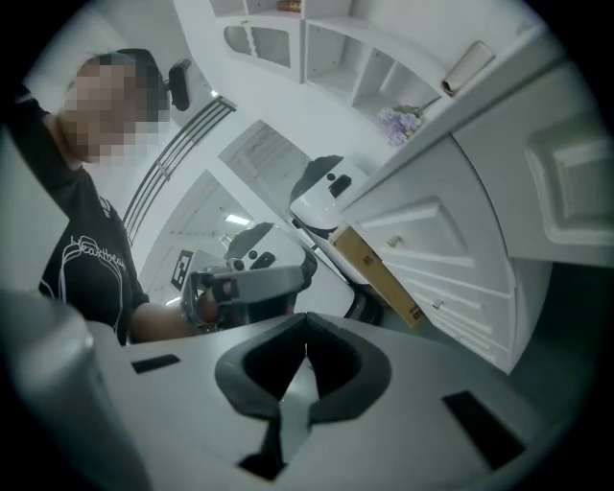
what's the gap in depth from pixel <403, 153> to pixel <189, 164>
138.8 cm more distance.
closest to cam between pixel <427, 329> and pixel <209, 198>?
Pixel <427, 329>, it seems.
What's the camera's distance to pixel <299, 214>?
I'd estimate 99.2 cm.
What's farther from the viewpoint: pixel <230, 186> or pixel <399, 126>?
Pixel <230, 186>, by depth.
